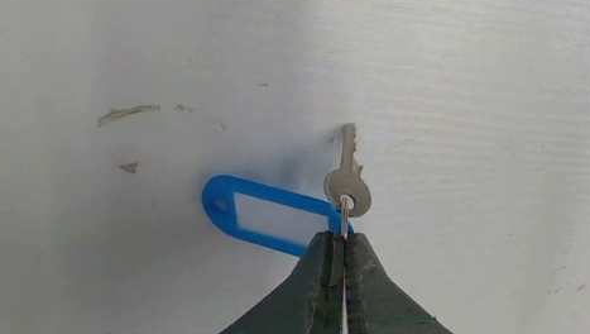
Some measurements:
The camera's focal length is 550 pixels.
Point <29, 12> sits 0.151m from the camera.
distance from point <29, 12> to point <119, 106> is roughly 0.032m
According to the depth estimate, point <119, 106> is 0.162m from the camera.
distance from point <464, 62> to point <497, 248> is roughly 0.070m
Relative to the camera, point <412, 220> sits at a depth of 0.184m.
